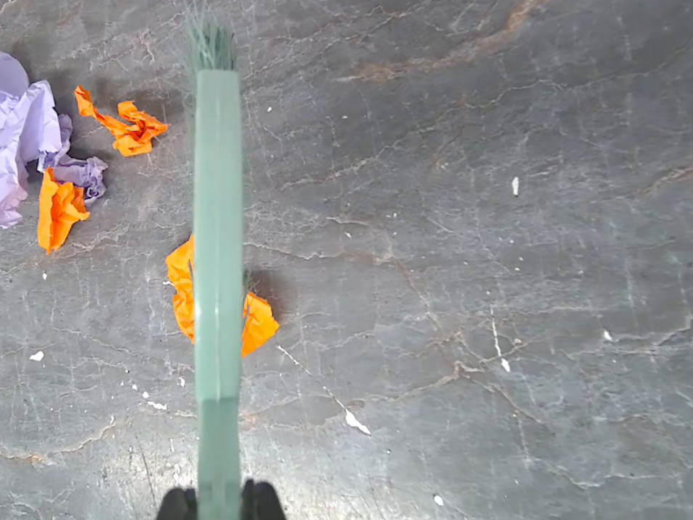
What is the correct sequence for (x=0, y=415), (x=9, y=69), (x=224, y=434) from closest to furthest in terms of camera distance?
(x=224, y=434) < (x=9, y=69) < (x=0, y=415)

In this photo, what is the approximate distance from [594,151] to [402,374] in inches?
5.80

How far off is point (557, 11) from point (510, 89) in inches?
1.73

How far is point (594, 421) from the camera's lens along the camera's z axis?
290 mm

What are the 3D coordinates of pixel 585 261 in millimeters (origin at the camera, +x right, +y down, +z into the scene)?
(115, -1, 291)

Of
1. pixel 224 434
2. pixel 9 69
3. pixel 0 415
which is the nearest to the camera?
pixel 224 434

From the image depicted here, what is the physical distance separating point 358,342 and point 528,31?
0.184 metres

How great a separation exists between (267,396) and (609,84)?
242 mm

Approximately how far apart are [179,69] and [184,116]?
31 millimetres

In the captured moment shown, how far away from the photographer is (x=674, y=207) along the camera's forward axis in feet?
0.948

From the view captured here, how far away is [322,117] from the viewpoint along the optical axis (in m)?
0.298

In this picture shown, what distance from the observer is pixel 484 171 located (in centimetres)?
29.3

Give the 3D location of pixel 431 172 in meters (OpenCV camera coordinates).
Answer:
(0.043, -0.047, 0.295)

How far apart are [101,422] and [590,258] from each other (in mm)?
302

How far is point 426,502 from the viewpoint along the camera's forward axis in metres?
0.293

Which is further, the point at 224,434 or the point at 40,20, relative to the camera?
the point at 40,20

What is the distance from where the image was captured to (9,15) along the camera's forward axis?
0.310 metres

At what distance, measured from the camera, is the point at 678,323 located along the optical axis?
0.946ft

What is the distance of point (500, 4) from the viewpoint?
0.963ft

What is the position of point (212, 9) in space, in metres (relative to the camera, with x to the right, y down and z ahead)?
(-0.088, -0.155, 0.302)

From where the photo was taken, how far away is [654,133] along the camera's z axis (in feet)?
0.950

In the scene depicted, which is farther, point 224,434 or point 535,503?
point 535,503
